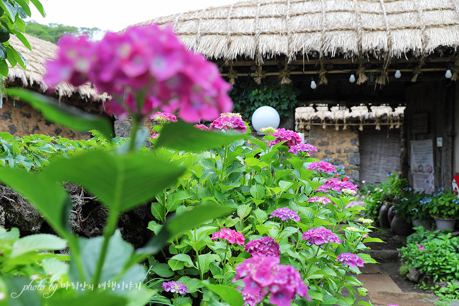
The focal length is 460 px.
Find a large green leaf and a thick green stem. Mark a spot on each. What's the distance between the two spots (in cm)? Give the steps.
Large green leaf: pixel (116, 177), depth ≈ 39.2 cm
Thick green stem: pixel (105, 246), depth ≈ 40.2 cm
Difference in the image plane ≈ 6.2 cm
Depth difference = 40.2 − 39.2 = 1.0 cm
Distance = √(difference in the image plane² + depth difference²) = √(6.2² + 1.0²) = 6.3 cm
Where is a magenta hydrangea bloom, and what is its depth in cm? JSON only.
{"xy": [143, 73], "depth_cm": 39.0}
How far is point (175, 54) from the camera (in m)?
0.393
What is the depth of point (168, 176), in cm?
39.3
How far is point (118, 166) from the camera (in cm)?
38.8
